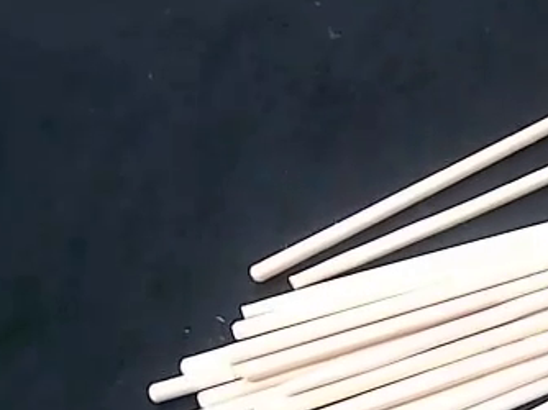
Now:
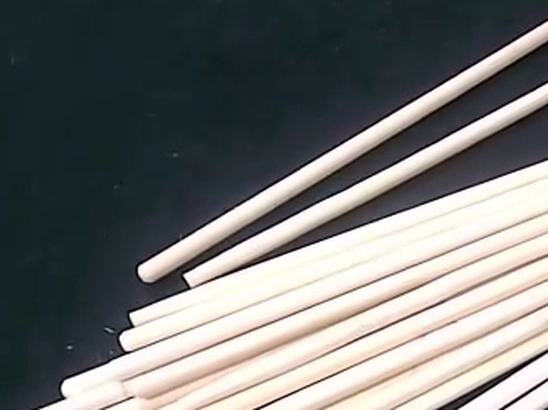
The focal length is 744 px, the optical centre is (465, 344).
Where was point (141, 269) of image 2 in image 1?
[253, 270]
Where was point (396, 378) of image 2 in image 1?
[465, 384]
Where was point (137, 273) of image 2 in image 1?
[248, 272]
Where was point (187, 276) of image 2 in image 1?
[292, 279]
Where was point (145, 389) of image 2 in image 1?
[250, 373]
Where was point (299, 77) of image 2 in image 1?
[397, 113]
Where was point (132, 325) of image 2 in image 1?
[242, 317]
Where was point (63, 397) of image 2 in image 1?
[181, 373]
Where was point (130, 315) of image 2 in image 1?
[241, 308]
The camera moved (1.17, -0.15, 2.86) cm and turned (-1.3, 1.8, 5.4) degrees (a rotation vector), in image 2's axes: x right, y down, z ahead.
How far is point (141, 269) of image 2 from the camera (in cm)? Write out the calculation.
Same point in image 1: (253, 270)
Lens distortion: small
With the camera's turn undone = (253, 270) rotated by (1.3, -1.8, -5.4) degrees = (220, 274)
Shift in x = 220 - 141 = 79 px
Pixels from centre = 220 - 465 = -245 px
Depth = (focal length * move right - pixels from centre * move ahead) / shift = (744 * 1.17 - (-245) * 2.86) / 79 = (870.48 - (-700.7)) / 79 = 1571.18 / 79 = 19.9 cm
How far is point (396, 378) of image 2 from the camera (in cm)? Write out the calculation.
Same point in image 1: (465, 384)
Lens distortion: small
With the camera's turn undone = (465, 384) rotated by (1.3, -1.8, -5.4) degrees = (445, 368)
Shift in x = 445 - 396 = 49 px
Pixels from centre = 445 - 465 = -20 px
Depth = (focal length * move right - pixels from centre * move ahead) / shift = (744 * 1.17 - (-20) * 2.86) / 49 = (870.48 - (-57.2)) / 49 = 927.68 / 49 = 18.9 cm
